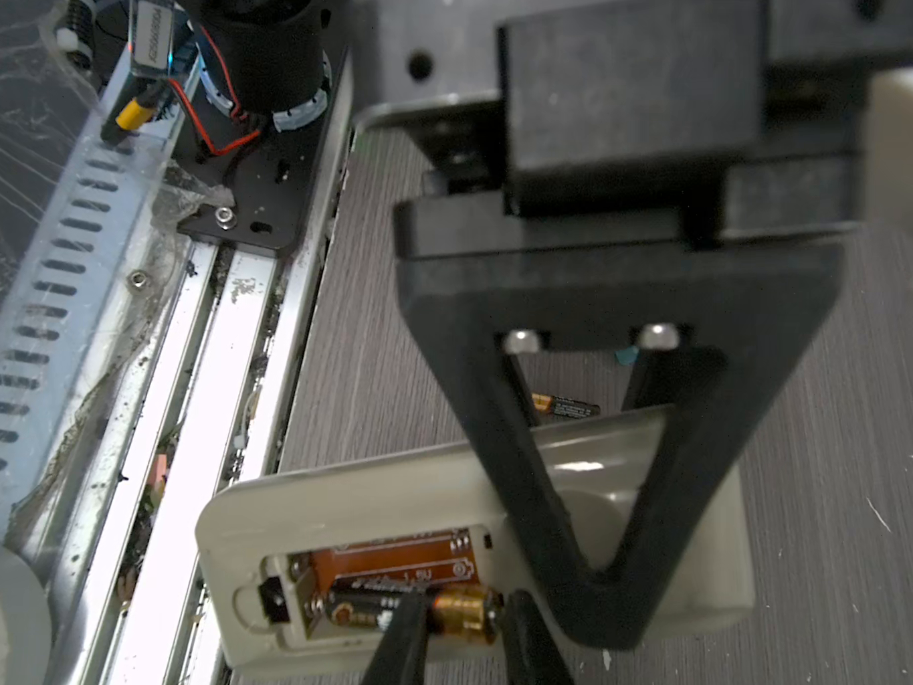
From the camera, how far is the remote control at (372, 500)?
103 mm
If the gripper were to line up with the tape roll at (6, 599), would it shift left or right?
Left
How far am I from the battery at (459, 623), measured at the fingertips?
6 mm
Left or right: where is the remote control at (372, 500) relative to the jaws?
Left
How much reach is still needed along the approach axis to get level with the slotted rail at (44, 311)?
139 mm
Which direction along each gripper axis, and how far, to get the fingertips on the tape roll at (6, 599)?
Left by 167 mm / down by 60 mm / forward by 49 mm
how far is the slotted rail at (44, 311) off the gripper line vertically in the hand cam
Up by 10 mm
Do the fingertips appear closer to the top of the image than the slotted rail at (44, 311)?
No
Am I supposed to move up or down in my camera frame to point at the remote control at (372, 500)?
Up
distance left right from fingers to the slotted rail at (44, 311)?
Left by 198 mm
